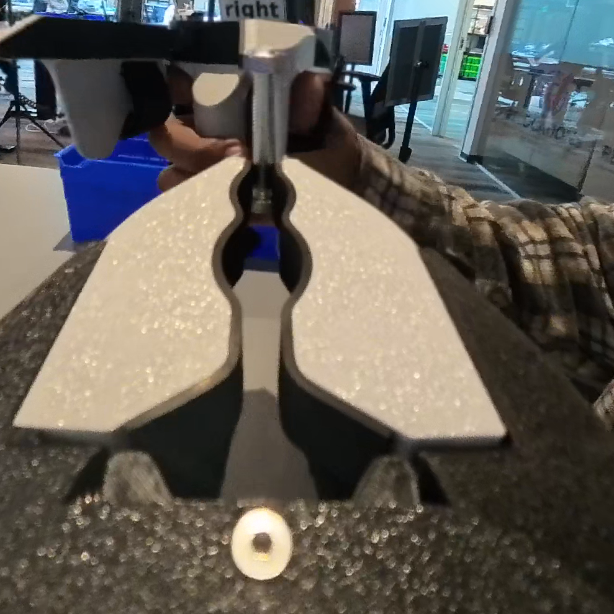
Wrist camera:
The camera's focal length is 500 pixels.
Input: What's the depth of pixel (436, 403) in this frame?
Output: Depth: 0.073 meters.
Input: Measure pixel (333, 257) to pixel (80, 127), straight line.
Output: They're about 0.160 meters apart.
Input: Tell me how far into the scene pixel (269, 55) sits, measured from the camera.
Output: It's 0.134 meters away.
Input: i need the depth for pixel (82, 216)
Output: It's about 0.525 meters away.
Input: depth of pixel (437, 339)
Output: 0.081 meters or so.
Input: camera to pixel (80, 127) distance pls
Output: Depth: 0.196 meters.
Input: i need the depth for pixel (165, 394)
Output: Roughly 0.071 meters.
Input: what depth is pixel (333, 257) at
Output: About 0.093 meters from the camera.
